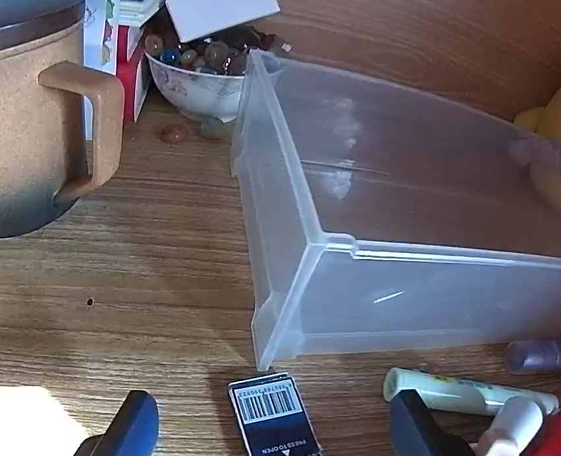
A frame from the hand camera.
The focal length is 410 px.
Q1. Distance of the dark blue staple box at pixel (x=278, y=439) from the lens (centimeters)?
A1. 13.5 cm

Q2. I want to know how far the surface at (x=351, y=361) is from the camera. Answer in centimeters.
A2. 17.7 cm

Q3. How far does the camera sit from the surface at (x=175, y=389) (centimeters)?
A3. 14.8 cm

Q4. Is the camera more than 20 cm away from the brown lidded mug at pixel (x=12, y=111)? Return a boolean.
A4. false

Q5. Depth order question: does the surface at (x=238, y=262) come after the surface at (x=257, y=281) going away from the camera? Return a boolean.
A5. true

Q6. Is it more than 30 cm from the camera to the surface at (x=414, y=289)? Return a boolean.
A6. false

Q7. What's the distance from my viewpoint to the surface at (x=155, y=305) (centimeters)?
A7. 17.5 cm

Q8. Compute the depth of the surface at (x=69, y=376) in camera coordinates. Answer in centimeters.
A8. 13.9 cm

